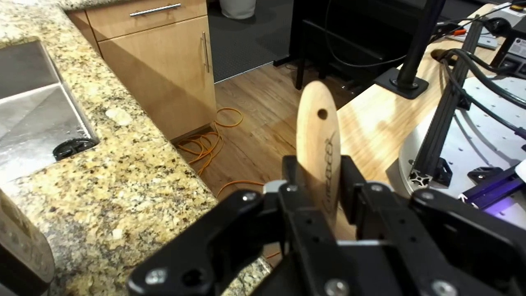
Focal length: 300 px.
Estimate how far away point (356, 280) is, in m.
0.074
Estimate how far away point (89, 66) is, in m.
0.679
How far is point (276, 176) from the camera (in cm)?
157.6
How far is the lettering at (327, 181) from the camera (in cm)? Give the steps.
Physical size ≈ 3.8 cm
Endpoints: (327, 212), (329, 137)
Size in the image = sqrt((329 - 327)^2 + (212 - 137)^2) = 75 px
Depth = focal length * physical size / size in the image = 300 * 3.8 / 75 = 15.2 cm
